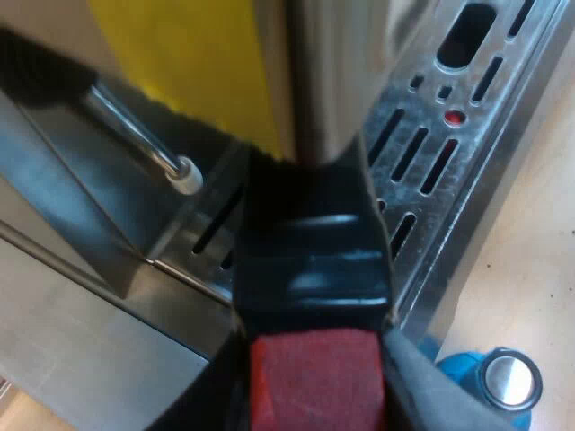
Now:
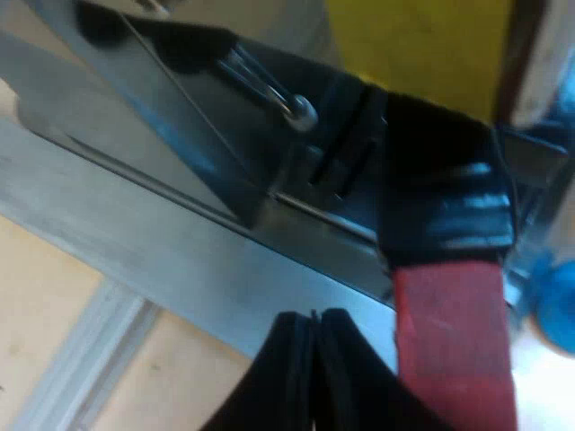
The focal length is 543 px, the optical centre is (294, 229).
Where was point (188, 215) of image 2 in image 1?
[55, 279]
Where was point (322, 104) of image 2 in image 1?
[214, 172]
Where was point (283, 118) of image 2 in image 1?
[165, 178]
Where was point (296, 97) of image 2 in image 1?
[180, 158]
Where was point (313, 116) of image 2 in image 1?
[196, 178]
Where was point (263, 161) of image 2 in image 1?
[143, 223]
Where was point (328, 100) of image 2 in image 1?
[221, 168]
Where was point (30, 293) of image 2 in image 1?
out of view
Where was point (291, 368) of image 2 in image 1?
on the gripper
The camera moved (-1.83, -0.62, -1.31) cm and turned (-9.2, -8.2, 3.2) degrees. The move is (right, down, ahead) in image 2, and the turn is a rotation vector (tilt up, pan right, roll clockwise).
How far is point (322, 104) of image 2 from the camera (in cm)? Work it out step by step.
Match in image 1: (214, 172)
Lens distortion: small
Corrected for the turn = (214, 172) rotated by (9.2, 8.2, -3.2) degrees = (286, 85)
Shift in x = 286 − 322 = -36 px
Pixels from centre = 286 − 294 = -8 px
Depth = (focal length × move right − pixels from centre × move ahead) / shift = (543 × (-1.83) − (-8) × (-1.31)) / (-36) = (-993.69 − 10.48) / (-36) = -1004.17 / (-36) = 27.9 cm
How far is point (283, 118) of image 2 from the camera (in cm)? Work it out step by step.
Match in image 1: (165, 178)
Lens distortion: small
Corrected for the turn = (165, 178) rotated by (9.2, 8.2, -3.2) degrees = (238, 95)
Shift in x = 238 − 283 = -45 px
Pixels from centre = 238 − 294 = -56 px
Depth = (focal length × move right − pixels from centre × move ahead) / shift = (543 × (-1.83) − (-56) × (-1.31)) / (-45) = (-993.69 − 73.36) / (-45) = -1067.05 / (-45) = 23.7 cm
